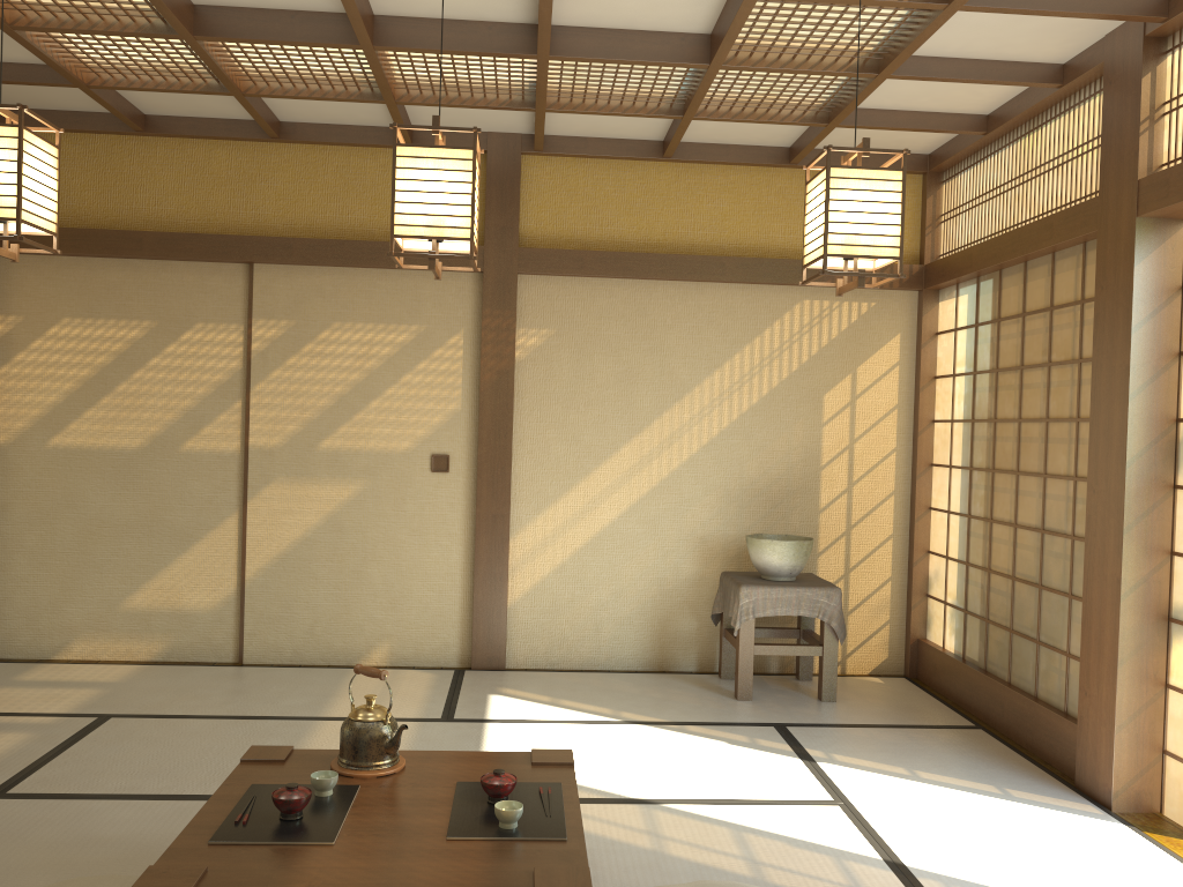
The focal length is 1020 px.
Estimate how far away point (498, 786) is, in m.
2.751
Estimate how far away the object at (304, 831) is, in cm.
267.4
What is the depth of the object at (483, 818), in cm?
274.5
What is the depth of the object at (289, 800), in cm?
263.4
